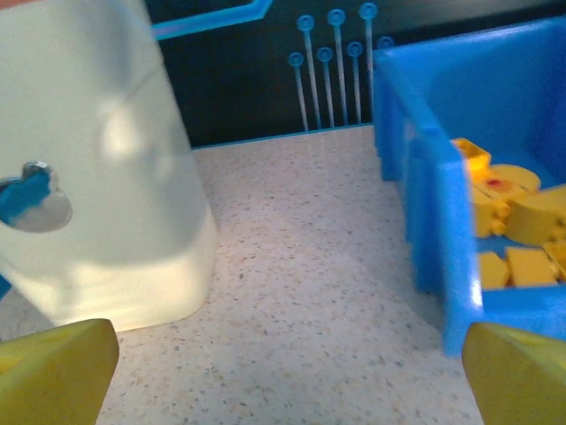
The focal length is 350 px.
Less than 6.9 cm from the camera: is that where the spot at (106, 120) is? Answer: no
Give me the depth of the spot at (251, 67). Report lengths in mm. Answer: 454 mm
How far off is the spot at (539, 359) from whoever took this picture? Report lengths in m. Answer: 0.068 m
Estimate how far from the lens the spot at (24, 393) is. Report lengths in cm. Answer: 6.3 cm
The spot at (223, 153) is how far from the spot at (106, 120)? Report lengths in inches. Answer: 11.9 in
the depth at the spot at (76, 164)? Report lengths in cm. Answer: 16.9 cm
